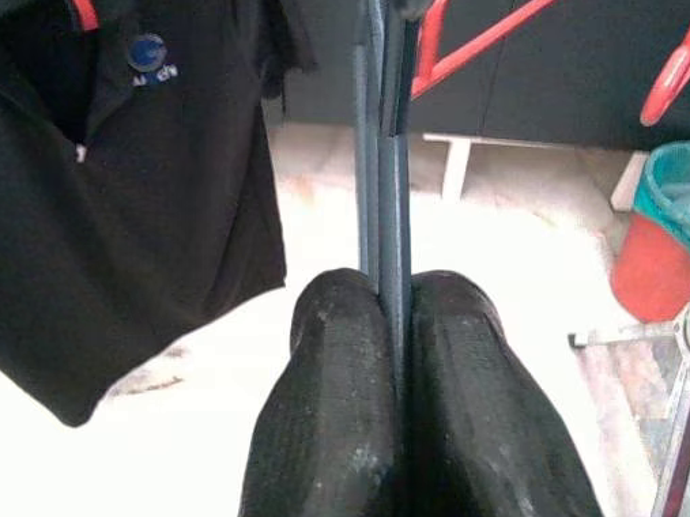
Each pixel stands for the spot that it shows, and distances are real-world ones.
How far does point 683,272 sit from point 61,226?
2.907 ft

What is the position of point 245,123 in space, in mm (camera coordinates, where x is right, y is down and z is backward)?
(-93, -127, -520)

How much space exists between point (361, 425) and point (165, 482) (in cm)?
83.4

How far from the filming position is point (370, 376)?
0.215 feet

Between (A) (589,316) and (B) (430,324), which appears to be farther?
(A) (589,316)

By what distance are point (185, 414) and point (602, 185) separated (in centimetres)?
101.5

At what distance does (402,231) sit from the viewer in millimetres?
88

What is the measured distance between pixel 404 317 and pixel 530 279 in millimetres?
1038

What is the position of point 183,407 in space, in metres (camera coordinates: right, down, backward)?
(-0.253, 0.234, -0.869)

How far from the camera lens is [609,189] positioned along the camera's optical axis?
1253 millimetres

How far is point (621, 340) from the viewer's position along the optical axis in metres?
0.967

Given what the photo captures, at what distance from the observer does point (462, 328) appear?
0.071 metres

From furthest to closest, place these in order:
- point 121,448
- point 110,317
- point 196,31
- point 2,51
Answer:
point 121,448 > point 110,317 > point 196,31 > point 2,51

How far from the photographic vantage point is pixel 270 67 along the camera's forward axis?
515mm

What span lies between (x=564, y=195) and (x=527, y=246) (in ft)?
0.672

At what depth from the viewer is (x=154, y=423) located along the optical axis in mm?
849

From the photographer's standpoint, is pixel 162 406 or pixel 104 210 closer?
pixel 104 210

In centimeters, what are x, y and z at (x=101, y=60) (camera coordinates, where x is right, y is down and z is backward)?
(-18.0, -14.7, -40.9)

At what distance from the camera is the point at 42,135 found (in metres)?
0.418

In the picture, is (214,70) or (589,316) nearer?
(214,70)

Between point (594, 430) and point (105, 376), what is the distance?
711 millimetres

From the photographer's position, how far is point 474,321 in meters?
0.073

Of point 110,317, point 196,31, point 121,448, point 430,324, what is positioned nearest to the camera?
point 430,324
